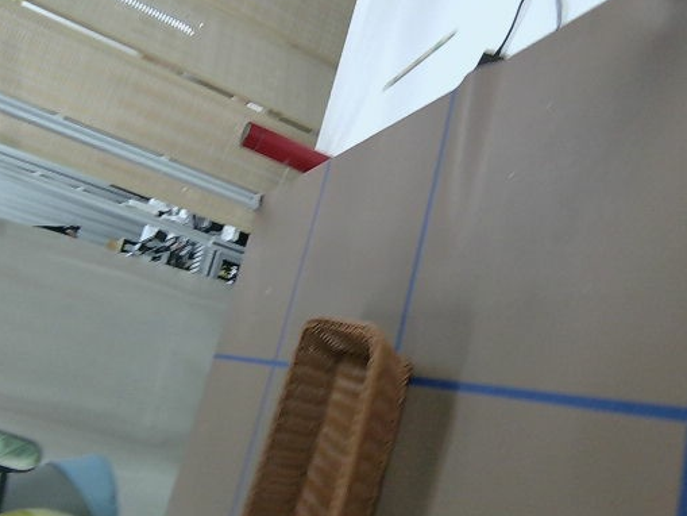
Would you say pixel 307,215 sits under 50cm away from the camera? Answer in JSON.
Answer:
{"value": false}
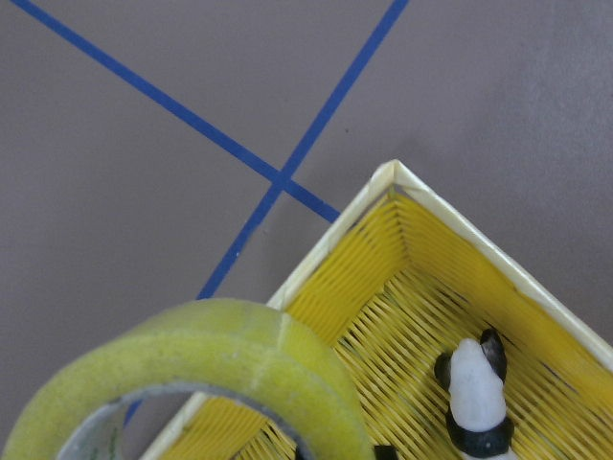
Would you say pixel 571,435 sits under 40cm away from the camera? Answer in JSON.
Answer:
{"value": true}
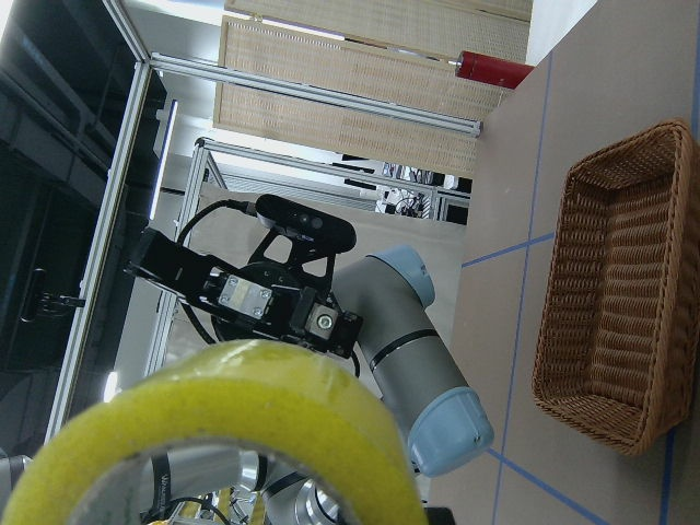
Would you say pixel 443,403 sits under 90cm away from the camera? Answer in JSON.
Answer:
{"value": true}
